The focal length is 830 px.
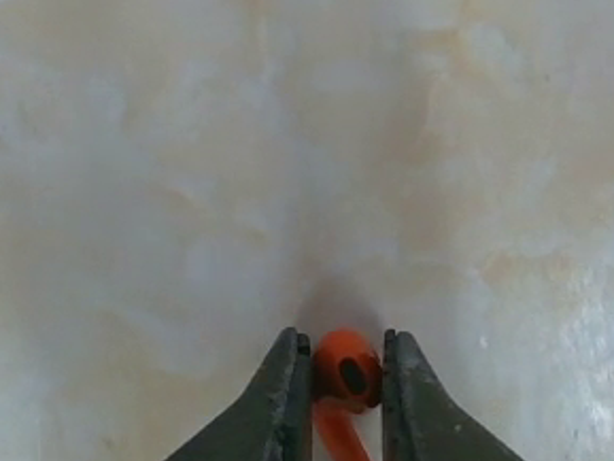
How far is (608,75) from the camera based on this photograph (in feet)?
0.502

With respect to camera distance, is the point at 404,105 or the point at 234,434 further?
the point at 404,105

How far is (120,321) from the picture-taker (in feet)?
0.486

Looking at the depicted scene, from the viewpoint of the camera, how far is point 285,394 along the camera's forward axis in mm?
112

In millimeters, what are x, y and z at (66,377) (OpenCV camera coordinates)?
(-42, 26, 148)

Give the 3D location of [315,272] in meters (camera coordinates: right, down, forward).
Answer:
(0.002, 0.008, 0.150)

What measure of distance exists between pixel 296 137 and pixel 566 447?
7.7 centimetres

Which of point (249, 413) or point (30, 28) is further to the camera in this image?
point (30, 28)

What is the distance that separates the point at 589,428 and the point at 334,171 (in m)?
0.069

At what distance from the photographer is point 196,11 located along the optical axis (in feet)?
0.484

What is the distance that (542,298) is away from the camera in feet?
0.503

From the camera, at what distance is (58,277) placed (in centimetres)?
14.7

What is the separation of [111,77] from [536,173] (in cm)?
7.8

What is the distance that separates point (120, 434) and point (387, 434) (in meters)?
0.052

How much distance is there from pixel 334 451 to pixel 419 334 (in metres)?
0.026

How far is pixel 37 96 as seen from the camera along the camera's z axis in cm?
14.6

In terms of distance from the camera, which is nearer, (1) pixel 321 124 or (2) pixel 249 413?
(2) pixel 249 413

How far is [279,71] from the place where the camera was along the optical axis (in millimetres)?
149

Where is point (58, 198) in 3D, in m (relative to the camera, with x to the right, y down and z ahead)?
(-0.043, -0.005, 0.147)

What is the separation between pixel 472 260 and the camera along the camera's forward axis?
152mm
